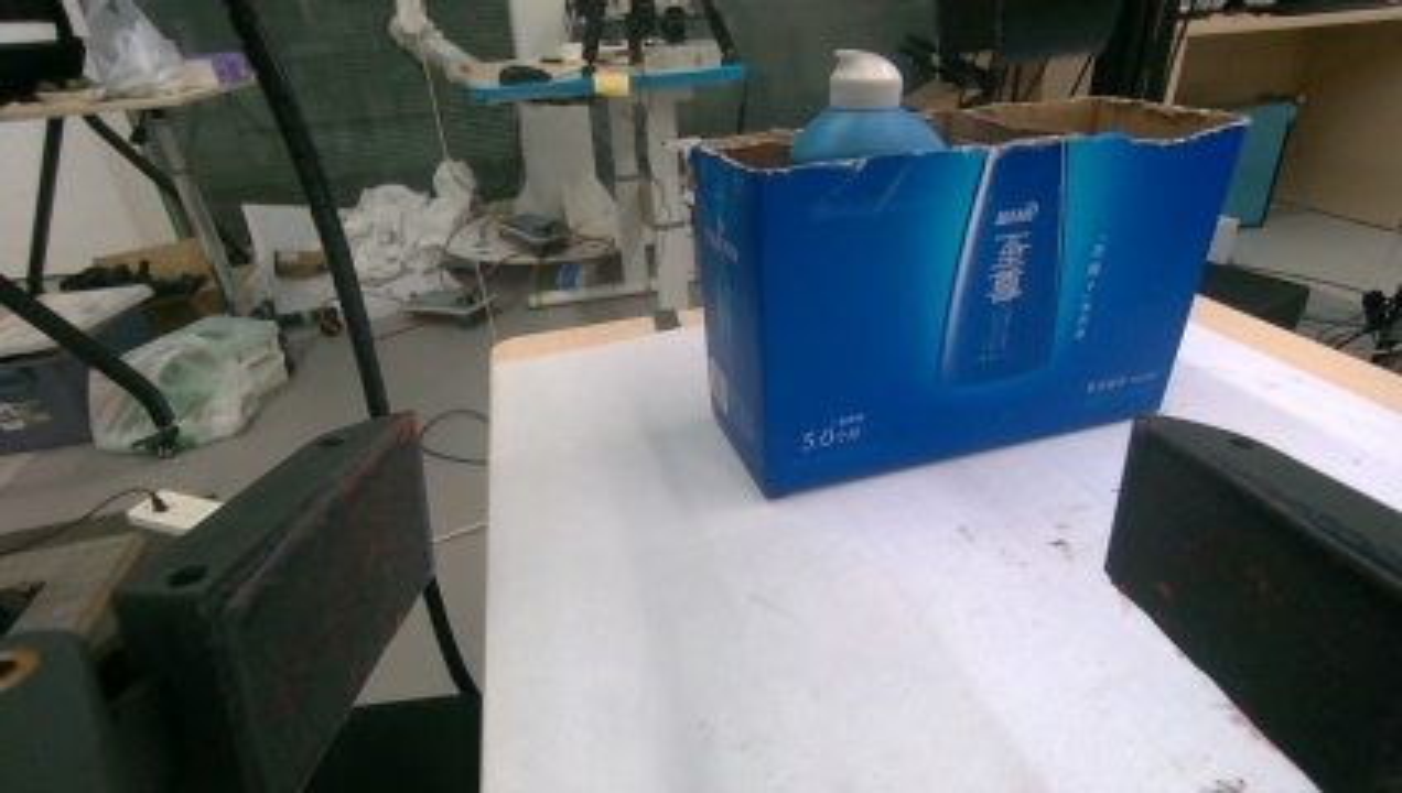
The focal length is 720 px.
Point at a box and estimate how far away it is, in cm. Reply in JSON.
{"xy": [947, 289], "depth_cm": 42.5}
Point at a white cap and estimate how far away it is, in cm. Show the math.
Pixel: (864, 90)
Endpoints: (831, 79), (901, 79)
Size in pixels = 901 - 831 = 70 px
True size ~ 4.1 cm
Depth = focal length * true size / size in pixels = 720 * 4.1 / 70 = 42.2 cm
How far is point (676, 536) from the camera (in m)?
0.439
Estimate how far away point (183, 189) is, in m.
2.696
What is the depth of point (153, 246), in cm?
292.9
